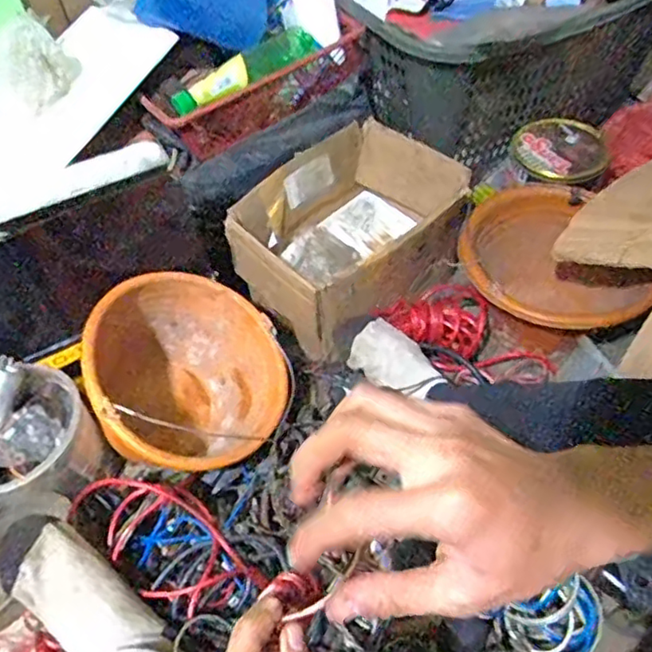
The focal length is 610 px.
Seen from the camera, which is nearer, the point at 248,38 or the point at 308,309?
the point at 308,309

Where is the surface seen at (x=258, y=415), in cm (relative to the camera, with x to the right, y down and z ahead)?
(-8.9, 11.8, 80.9)

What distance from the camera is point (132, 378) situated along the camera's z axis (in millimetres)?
793

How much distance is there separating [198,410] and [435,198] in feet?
1.562

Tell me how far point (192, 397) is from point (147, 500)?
20.3cm

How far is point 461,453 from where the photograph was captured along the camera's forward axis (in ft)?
0.876

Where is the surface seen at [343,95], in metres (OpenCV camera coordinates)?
(0.027, -0.351, 0.933)

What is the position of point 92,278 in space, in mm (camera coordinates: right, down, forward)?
(-308, -63, 810)

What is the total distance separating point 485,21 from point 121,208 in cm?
56.1

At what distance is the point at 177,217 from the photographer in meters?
0.846

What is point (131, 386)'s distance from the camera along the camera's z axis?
79.0cm

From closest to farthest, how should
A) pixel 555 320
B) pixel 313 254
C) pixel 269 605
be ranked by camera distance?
pixel 269 605 < pixel 555 320 < pixel 313 254

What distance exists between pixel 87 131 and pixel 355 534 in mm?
738

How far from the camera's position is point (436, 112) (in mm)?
958

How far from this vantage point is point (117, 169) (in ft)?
2.141

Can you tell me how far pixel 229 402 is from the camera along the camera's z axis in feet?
2.811

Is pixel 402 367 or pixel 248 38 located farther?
pixel 248 38

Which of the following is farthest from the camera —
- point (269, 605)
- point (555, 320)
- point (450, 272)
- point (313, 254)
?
point (313, 254)

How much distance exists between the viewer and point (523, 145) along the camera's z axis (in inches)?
37.77

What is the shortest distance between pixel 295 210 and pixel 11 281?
15.99 inches

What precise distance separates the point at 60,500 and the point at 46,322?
0.729 ft

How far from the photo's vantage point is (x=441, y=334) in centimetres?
86.3

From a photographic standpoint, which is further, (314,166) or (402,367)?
(314,166)
